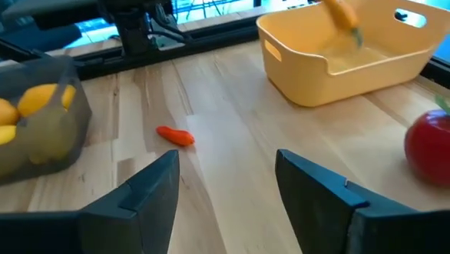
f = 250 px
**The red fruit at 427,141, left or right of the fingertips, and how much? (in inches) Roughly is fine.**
right: 6 in

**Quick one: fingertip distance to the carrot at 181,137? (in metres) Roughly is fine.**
about 0.18 m

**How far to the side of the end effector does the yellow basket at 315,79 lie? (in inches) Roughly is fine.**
right: 4 in

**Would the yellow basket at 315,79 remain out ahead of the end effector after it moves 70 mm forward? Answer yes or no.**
yes

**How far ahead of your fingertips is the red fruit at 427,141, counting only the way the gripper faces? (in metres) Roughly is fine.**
about 0.08 m

